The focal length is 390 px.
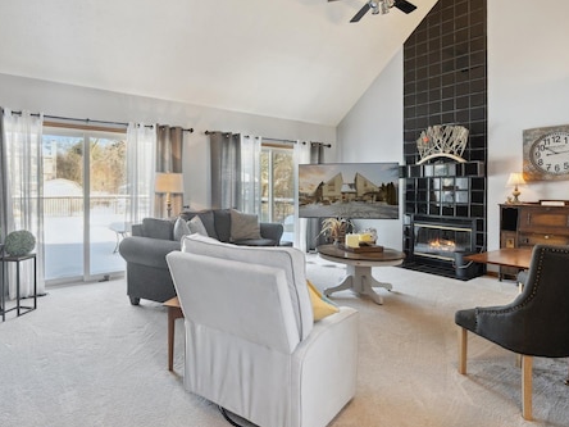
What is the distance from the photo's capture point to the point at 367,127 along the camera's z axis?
7.60 m

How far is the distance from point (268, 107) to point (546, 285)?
5.26m

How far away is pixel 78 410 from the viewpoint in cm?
210

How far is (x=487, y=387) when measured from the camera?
2.65m

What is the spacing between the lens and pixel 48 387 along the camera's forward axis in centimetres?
231

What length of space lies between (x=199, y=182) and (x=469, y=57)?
448 cm

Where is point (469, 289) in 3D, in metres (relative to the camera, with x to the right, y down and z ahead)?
(2.26, 0.94, 5.23)

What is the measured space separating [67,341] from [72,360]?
0.40m

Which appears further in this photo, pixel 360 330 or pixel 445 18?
pixel 445 18

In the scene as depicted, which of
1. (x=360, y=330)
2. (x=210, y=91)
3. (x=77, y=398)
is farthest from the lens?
(x=210, y=91)

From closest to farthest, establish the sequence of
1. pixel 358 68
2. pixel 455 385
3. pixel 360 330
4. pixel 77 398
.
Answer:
pixel 77 398, pixel 455 385, pixel 360 330, pixel 358 68

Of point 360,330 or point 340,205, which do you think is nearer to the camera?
point 360,330

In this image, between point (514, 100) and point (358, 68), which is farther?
point (358, 68)

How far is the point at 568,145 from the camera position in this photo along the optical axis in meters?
5.36

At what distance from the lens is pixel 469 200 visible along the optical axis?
6.18 metres

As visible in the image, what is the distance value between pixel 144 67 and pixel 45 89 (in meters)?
1.23

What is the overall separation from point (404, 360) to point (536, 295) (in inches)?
42.0

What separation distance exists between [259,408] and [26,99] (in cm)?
433

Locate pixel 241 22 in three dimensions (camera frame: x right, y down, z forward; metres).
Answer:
(-0.56, -2.43, 4.92)

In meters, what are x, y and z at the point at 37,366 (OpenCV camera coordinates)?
(-1.73, 1.07, 2.58)

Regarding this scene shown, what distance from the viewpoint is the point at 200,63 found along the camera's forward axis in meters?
5.24

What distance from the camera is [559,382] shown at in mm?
2772

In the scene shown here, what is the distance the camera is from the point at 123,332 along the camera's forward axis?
3260 mm
